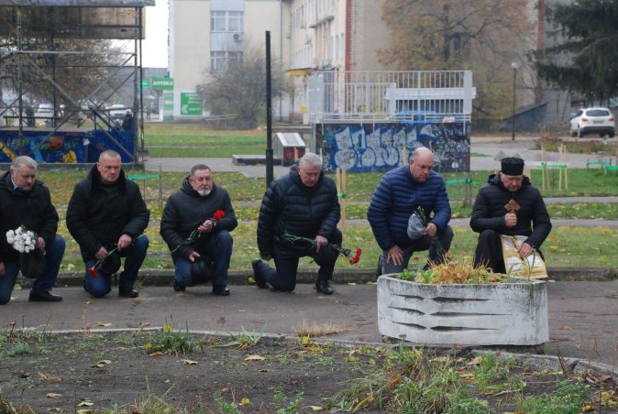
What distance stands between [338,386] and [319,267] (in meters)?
5.72

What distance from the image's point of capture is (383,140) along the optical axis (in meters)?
35.1

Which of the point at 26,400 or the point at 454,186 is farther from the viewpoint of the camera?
the point at 454,186

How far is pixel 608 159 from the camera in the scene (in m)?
38.9

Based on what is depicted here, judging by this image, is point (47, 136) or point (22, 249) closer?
point (22, 249)

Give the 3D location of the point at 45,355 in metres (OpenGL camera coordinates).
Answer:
(-1.87, -1.06, -7.50)

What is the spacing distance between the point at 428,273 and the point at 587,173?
23906 mm

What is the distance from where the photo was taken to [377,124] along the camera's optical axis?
115ft

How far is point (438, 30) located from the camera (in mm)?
69842

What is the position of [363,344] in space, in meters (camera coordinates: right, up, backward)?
(0.40, -1.01, -7.80)

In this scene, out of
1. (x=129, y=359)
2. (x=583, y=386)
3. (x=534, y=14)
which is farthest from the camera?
(x=534, y=14)

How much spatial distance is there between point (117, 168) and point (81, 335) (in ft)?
10.3

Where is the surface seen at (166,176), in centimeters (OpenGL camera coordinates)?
(-411, 89, -3060)

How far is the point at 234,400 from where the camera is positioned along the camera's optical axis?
5.89 metres

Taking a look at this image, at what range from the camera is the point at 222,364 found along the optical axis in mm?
7203

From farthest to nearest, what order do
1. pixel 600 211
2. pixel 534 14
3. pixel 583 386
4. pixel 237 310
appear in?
pixel 534 14 > pixel 600 211 > pixel 237 310 > pixel 583 386

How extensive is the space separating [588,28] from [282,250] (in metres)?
32.8

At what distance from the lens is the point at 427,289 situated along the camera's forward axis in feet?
25.0

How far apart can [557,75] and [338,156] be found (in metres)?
12.6

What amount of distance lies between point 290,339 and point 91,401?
237cm

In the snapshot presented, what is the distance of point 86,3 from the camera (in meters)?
30.8

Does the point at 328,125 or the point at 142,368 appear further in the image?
the point at 328,125

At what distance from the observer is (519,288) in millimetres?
7559
